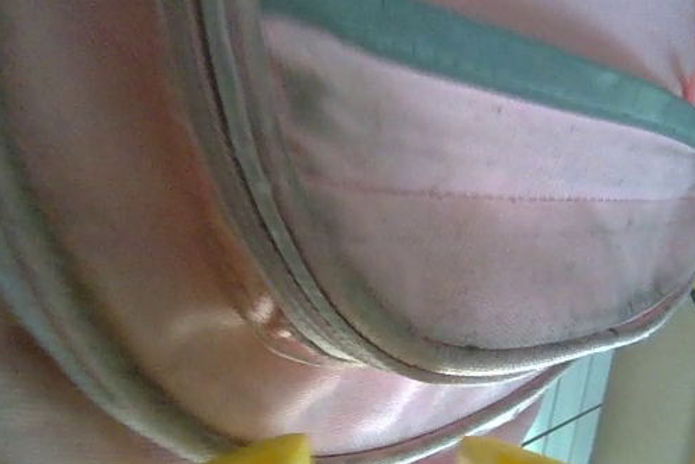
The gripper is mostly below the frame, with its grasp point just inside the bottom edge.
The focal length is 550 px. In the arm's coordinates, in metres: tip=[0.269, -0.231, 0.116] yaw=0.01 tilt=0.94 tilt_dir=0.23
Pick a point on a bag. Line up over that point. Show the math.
Bag: at (177, 127)
Where the gripper would land: (310, 428)
Gap right in the image ≈ -0.017 m
Gap up in the image ≈ 0.055 m
Image right, in the arm's axes = (cos(yaw), sin(yaw)) = (cos(0.01), sin(0.01)) = (1.000, 0.010)
Image up, in the arm's axes = (-sin(yaw), cos(yaw)) = (-0.010, 1.000)
Move = gap right × image right + gap up × image up = -0.017 × (1.000, 0.010) + 0.055 × (-0.010, 1.000) = (-0.018, 0.055) m
Target = tip + move = (0.269, -0.231) + (-0.018, 0.055) = (0.251, -0.176) m
Distance to move = √((-0.018)² + 0.055²) = 0.058 m
Lined up before moving (within 0.02 m)? 0.058 ≥ 0.02, so no
